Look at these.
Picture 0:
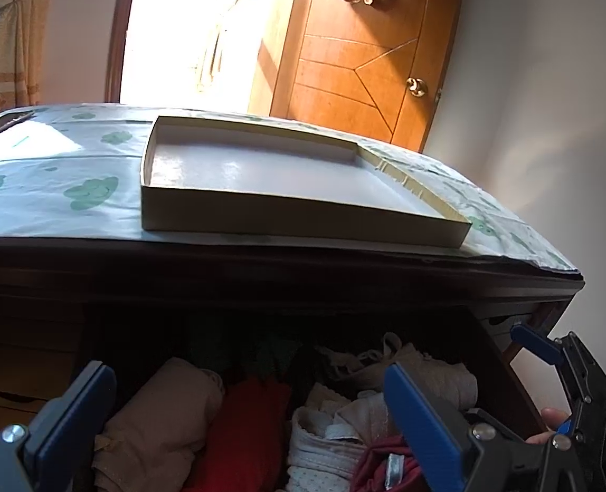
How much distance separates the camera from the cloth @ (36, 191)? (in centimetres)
19.0

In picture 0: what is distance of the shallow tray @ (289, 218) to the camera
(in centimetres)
20.7

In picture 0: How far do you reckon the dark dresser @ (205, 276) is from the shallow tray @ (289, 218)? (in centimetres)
6.5

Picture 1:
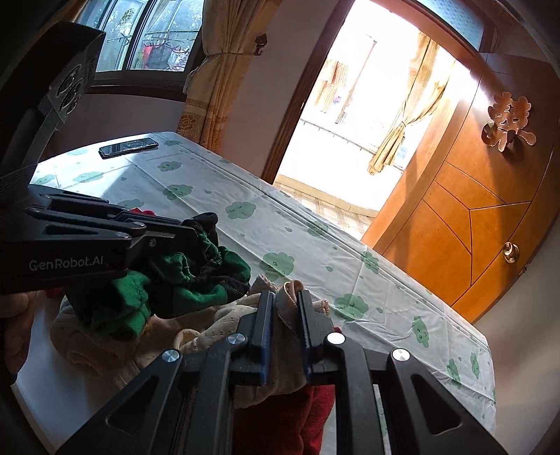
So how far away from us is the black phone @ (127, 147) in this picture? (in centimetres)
40.5

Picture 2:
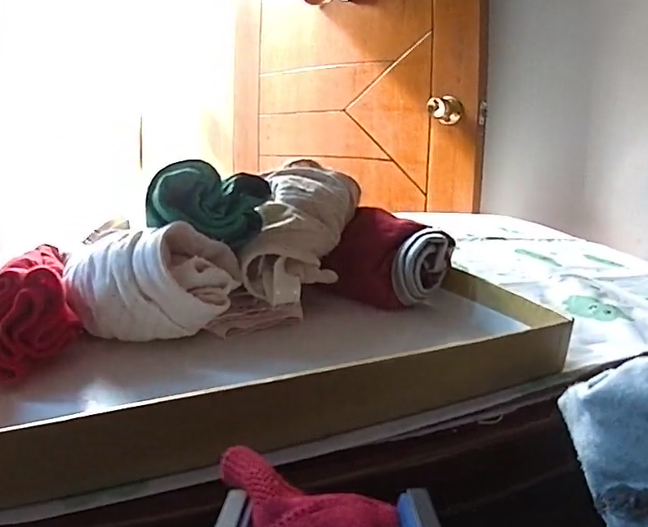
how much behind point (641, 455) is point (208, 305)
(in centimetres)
8.9

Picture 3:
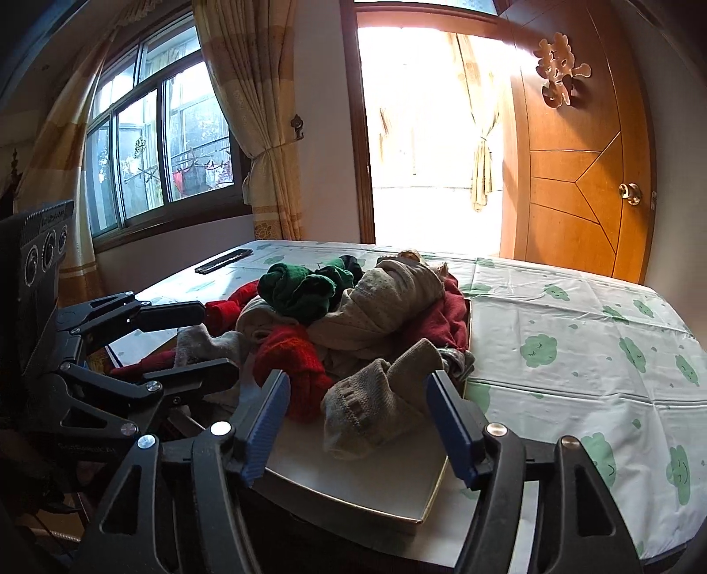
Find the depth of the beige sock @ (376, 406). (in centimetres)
15.5

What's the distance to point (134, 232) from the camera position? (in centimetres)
137.4

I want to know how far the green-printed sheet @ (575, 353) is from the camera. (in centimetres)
25.0

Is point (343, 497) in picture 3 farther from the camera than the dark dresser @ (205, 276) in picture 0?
nope

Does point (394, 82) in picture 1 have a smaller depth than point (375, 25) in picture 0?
nope

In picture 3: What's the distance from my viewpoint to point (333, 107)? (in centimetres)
111.7

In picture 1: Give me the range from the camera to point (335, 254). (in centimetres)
37.7

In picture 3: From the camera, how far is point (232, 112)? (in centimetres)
101.8

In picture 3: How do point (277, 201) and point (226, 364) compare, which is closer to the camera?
point (226, 364)

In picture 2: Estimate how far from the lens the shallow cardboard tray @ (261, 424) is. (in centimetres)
17.0

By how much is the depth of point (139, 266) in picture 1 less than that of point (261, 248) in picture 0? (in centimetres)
7.1

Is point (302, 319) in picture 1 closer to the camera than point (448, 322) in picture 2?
yep

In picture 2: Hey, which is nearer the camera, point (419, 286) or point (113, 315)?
point (113, 315)

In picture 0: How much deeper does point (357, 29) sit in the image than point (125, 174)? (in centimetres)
78.5

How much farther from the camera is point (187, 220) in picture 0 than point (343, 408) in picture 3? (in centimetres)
2.9

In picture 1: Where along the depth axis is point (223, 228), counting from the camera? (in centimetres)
32.0

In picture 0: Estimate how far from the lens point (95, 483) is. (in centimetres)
12.5

